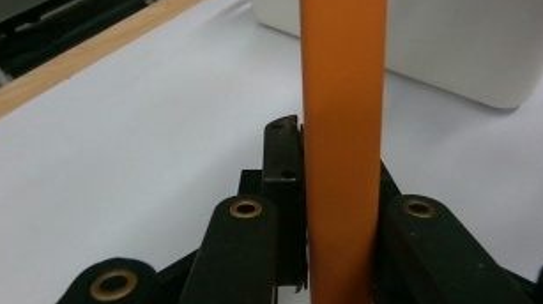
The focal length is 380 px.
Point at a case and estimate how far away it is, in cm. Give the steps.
Location: (342, 57)
Edges: (305, 136), (381, 136)
Size in pixels = 381 − 305 = 76 px
Real size ≈ 1.4 cm
Depth = focal length × real size / size in pixels = 380 × 1.4 / 76 = 7.0 cm
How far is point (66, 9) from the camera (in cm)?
196.4
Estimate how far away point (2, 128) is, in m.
0.342
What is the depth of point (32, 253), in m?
0.246
